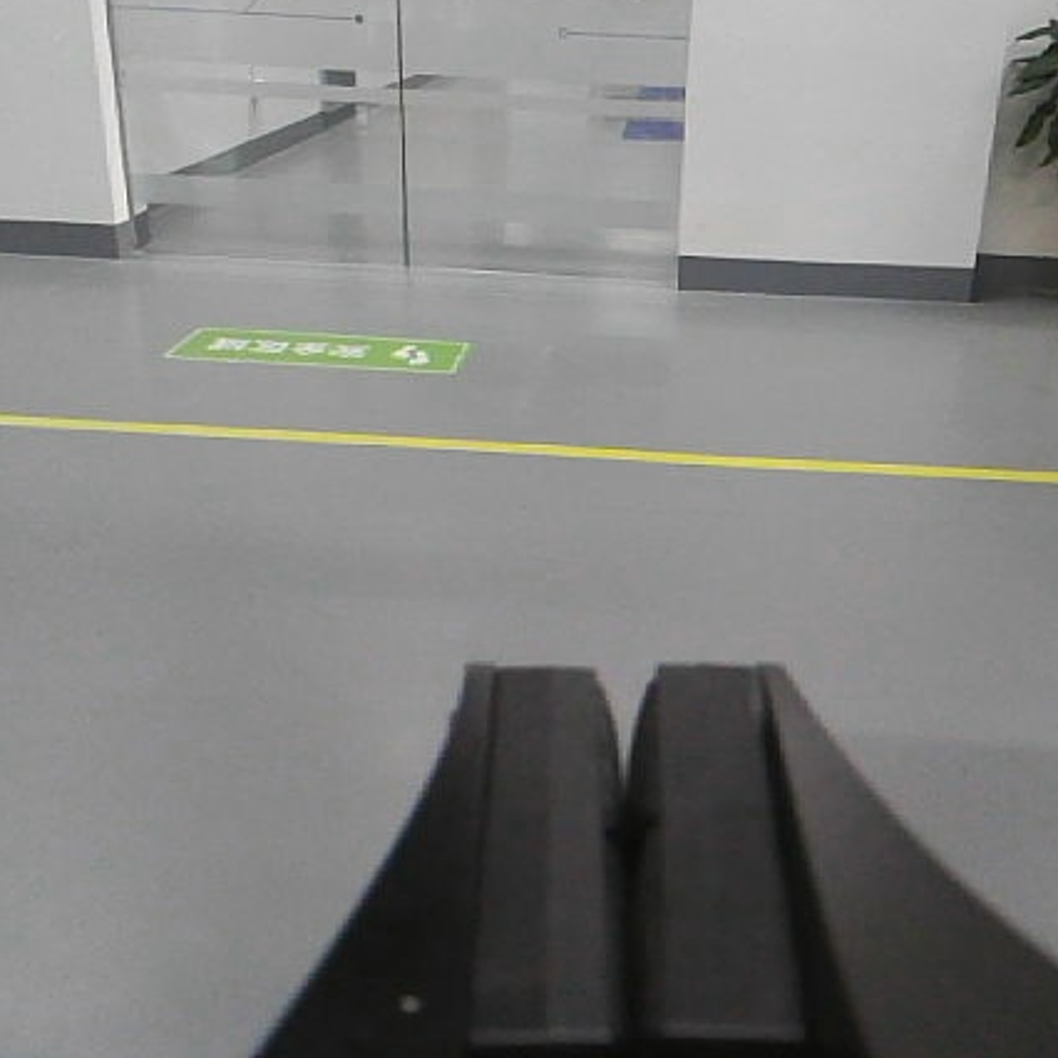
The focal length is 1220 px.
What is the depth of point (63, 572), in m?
2.064
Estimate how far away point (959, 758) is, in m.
1.683
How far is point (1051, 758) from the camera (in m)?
1.690
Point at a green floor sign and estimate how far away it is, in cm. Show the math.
Location: (423, 356)
Opposite edges: (183, 341), (463, 358)
Apparent size = √((463 - 183)² + (358 - 341)²) = 281 px
Real size ≈ 75.5 cm
Distance = focal length · real size / apparent size = 1220 · 75.5 / 281 = 327.8 cm
